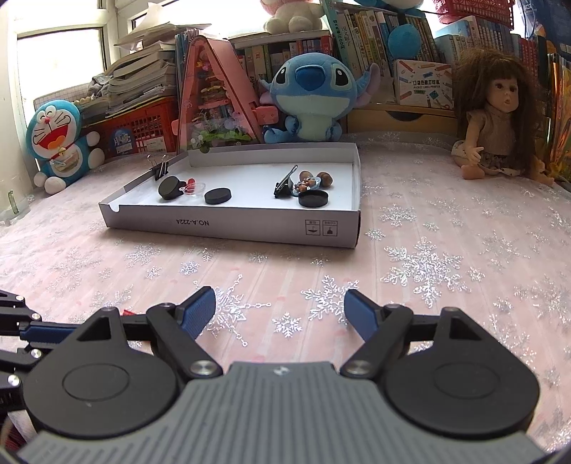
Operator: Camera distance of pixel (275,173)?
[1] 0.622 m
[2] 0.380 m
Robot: 2
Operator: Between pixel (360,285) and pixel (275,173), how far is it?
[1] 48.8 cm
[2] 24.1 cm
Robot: 2
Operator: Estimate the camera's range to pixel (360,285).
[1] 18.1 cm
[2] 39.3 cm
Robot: 1
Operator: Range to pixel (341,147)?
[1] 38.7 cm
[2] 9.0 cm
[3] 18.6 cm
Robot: 1
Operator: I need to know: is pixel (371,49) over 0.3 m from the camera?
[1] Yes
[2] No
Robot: 1
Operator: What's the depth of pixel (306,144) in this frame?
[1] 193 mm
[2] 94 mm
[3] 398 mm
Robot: 3
